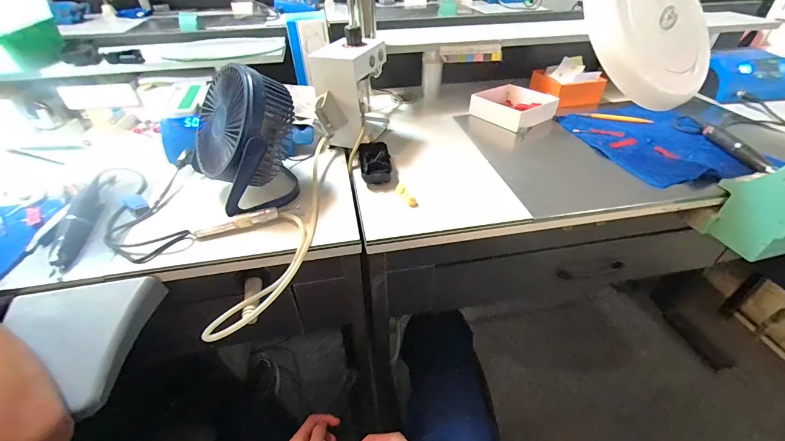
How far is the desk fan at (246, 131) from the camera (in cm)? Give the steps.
Edge pixels: (231, 63), (231, 217)
True span ≈ 23.1 cm
Span in the image = 217 - 63 = 154 px
Focal length ≈ 350 px
Depth = focal length · true span / span in the image = 350 · 23.1 / 154 = 52.5 cm
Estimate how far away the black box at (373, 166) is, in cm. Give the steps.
Edge pixels: (375, 142), (375, 185)
True span ≈ 7.2 cm
Span in the image = 185 - 142 = 43 px
Depth = focal length · true span / span in the image = 350 · 7.2 / 43 = 58.6 cm
